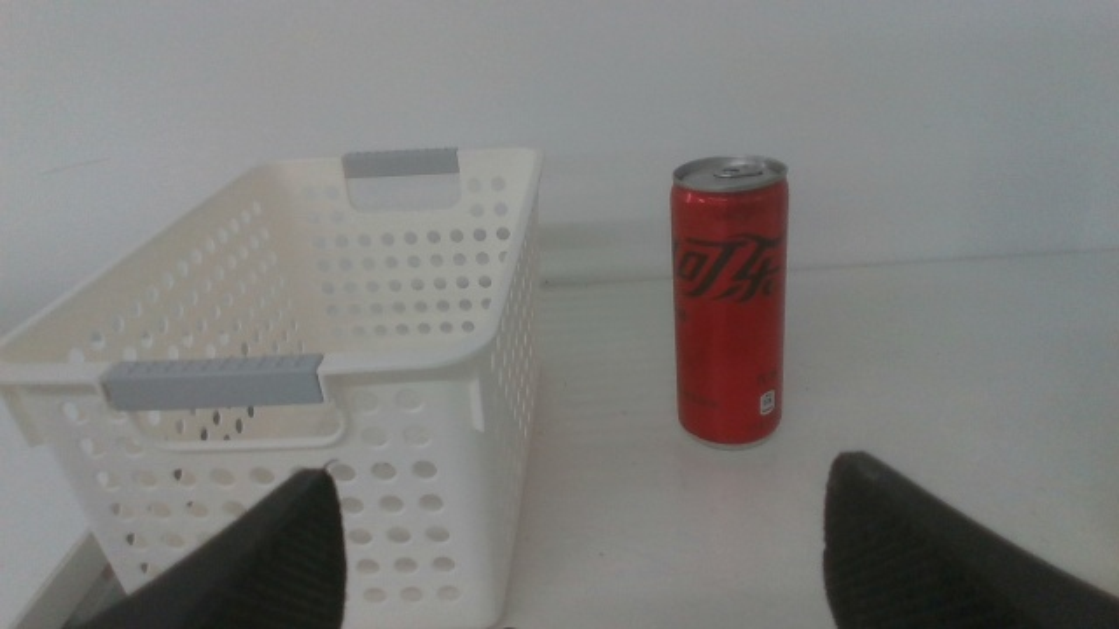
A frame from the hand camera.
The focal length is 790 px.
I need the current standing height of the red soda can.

approx. 153mm

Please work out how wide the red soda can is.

approx. 53mm

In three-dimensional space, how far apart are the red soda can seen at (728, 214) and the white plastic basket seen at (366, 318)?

approx. 278mm

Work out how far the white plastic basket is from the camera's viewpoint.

approx. 536mm

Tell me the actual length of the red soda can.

approx. 151mm

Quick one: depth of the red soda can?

approx. 360mm

